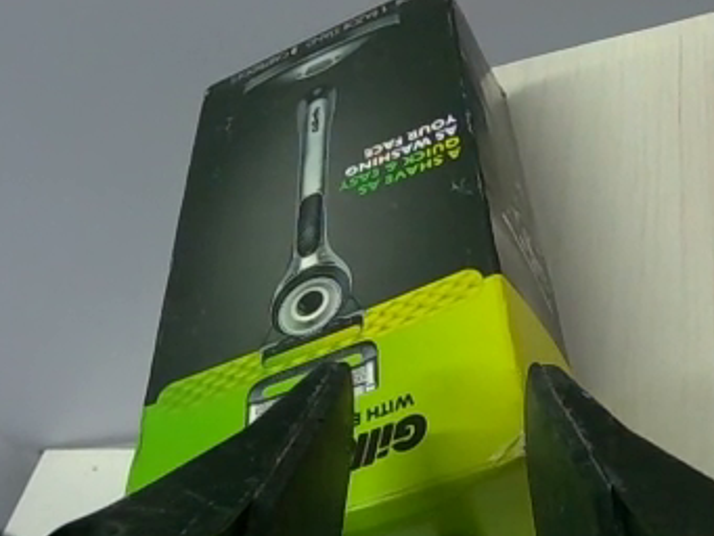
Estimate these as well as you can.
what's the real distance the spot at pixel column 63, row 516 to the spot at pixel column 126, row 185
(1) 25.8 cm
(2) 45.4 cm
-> 2
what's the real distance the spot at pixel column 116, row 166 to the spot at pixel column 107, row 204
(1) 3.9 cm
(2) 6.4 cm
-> 1
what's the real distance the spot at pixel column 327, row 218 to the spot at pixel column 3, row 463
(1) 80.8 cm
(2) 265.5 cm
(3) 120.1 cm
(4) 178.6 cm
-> 1
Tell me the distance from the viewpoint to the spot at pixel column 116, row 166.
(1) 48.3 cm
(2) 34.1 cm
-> 1
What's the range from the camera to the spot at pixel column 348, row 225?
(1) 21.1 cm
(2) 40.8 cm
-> 1
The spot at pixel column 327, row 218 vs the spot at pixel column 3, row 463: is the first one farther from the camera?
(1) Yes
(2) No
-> 2
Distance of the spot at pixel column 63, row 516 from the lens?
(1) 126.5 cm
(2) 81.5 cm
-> 2
